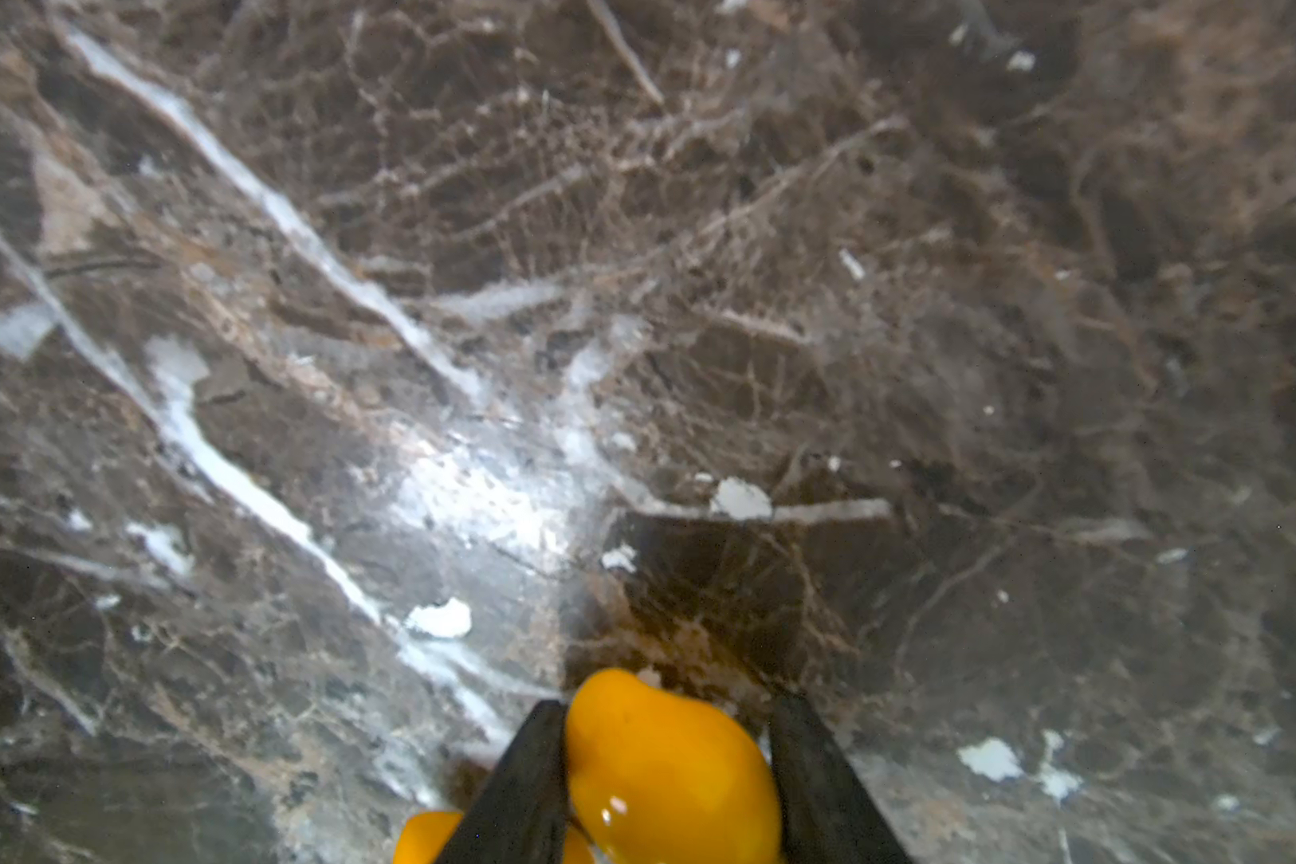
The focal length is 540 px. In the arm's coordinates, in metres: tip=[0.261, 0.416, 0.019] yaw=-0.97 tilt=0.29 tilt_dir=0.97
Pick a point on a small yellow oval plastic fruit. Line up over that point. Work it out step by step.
Small yellow oval plastic fruit: pixel (670, 785)
Spot straight below the gripper: (667, 727)
Gap right in the image ≈ 0.002 m
Gap up in the image ≈ 0.003 m
Image right, in the arm's axes = (cos(yaw), sin(yaw)) = (cos(-0.97), sin(-0.97)) = (0.565, -0.825)
Image up, in the arm's axes = (-sin(yaw), cos(yaw)) = (0.825, 0.565)
Move = gap right × image right + gap up × image up = 0.002 × (0.565, -0.825) + 0.003 × (0.825, 0.565) = (0.004, 0.000) m
Target = tip + move = (0.261, 0.416) + (0.004, 0.000) = (0.265, 0.416) m
Distance to move = √(0.004² + 0.000²) = 0.004 m
Already lined up (within 0.02 m)? 0.004 < 0.02, so yes
